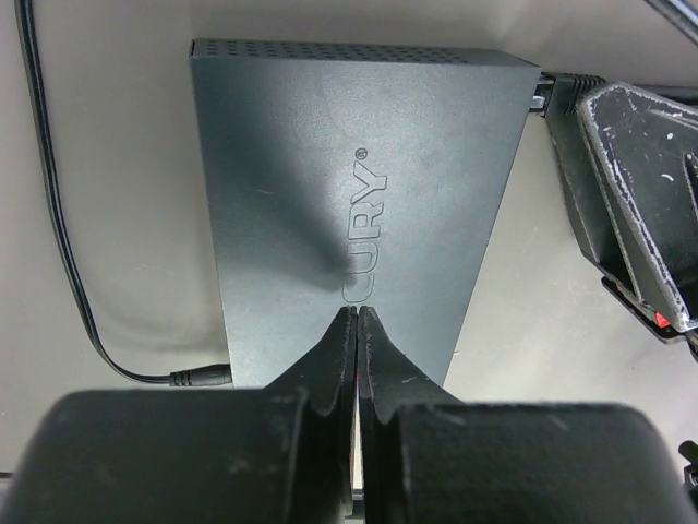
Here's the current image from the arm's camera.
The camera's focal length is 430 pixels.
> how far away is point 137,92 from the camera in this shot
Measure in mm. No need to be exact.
123 mm
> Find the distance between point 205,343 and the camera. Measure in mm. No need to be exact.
188 mm
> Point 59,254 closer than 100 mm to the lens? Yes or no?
No
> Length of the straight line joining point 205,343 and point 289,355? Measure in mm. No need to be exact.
44 mm
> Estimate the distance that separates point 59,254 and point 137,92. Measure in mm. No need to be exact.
66 mm
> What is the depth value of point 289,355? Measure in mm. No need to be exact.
170 mm
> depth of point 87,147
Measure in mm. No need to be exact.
129 mm
